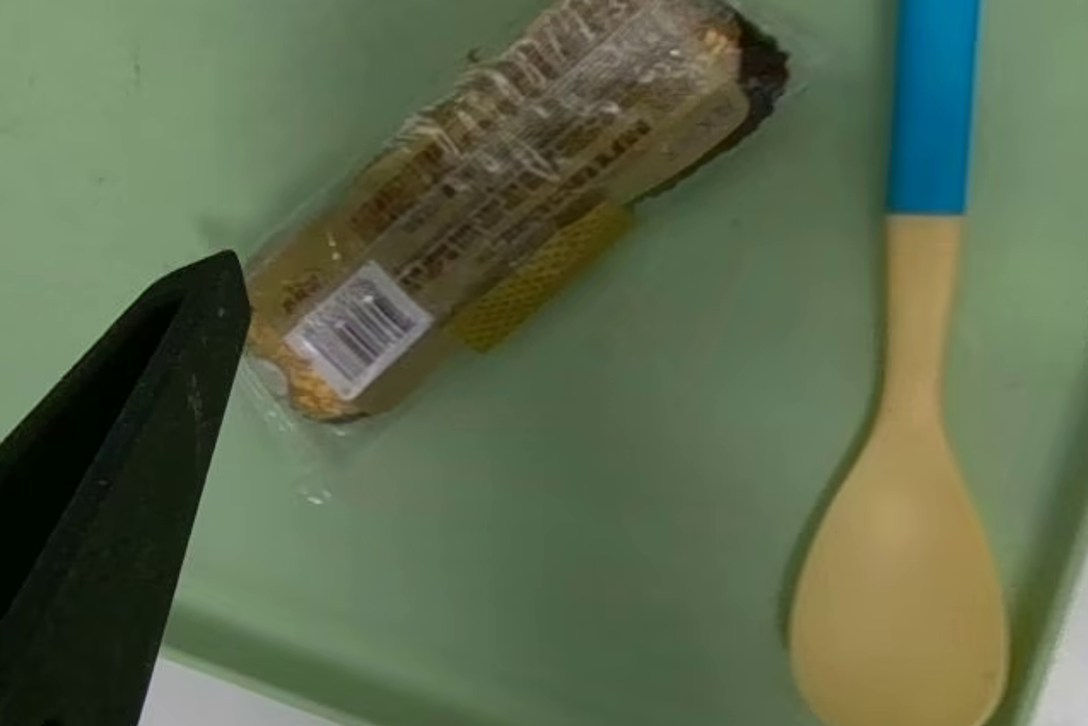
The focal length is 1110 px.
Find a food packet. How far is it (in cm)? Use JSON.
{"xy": [636, 82], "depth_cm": 19.8}
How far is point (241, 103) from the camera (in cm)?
24.8
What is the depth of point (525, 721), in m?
0.243
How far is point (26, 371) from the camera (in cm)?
26.1
